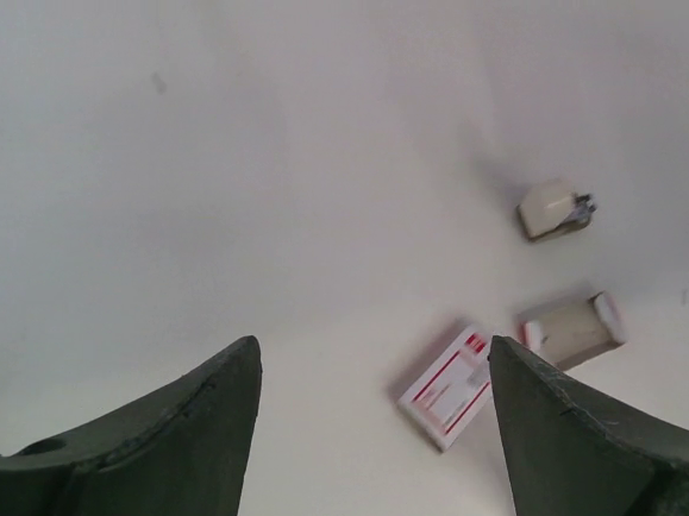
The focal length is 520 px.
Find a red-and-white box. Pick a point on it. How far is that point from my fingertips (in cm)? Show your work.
Where the fingertips would meet: at (375, 349), depth ≈ 14.9 cm
Red-and-white box: at (446, 397), depth ≈ 28.0 cm
Forward = object depth - fingertip depth = 28.0 - 14.9 = 13.1 cm
Right of the fingertips ≈ 3.7 cm
Down from the fingertips ≈ 4.2 cm
Straight-line distance = √(forward² + right² + down²) = √(13.1² + 3.7² + 4.2²) = 14.2 cm
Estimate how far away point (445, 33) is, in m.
0.374
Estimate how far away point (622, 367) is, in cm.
35.2
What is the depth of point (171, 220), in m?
0.268
